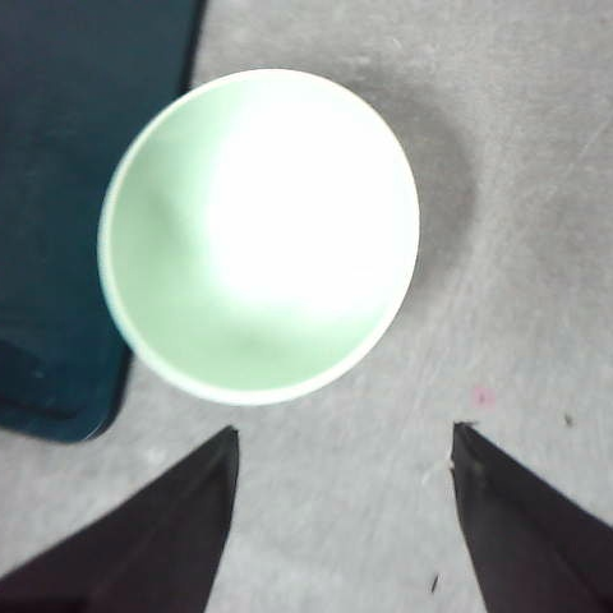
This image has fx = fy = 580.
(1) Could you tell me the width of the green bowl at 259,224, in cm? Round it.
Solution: 14 centimeters
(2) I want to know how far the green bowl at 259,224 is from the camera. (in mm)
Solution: 296 millimeters
